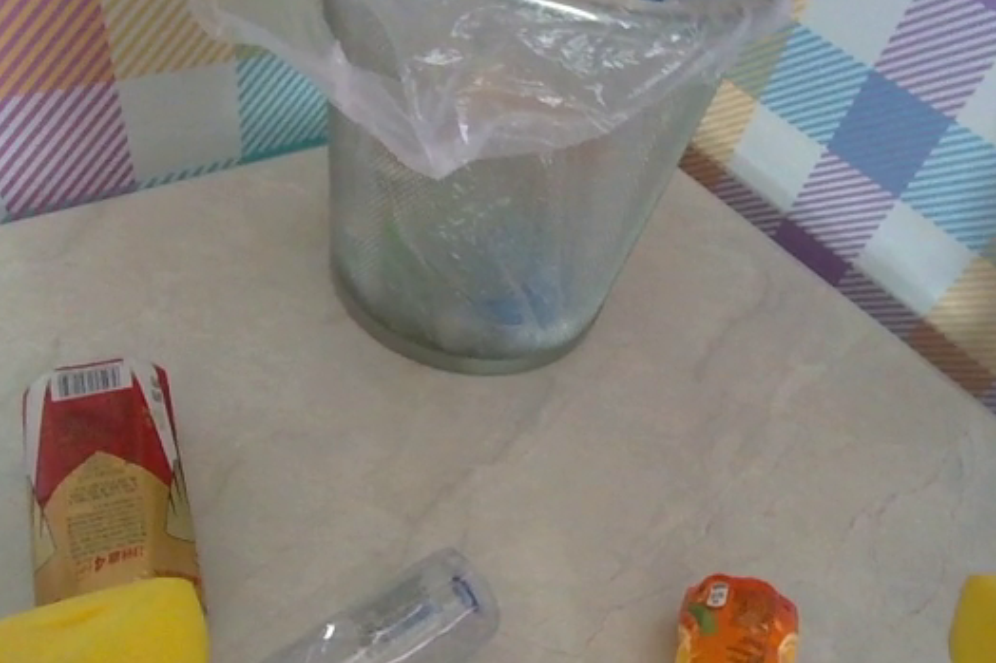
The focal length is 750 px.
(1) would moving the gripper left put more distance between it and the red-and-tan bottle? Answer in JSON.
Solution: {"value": false}
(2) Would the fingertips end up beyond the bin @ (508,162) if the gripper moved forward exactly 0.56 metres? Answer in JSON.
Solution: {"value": true}
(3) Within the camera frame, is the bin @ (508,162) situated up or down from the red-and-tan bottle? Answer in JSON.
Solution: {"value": "up"}
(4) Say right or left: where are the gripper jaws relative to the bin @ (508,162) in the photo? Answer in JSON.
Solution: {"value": "right"}
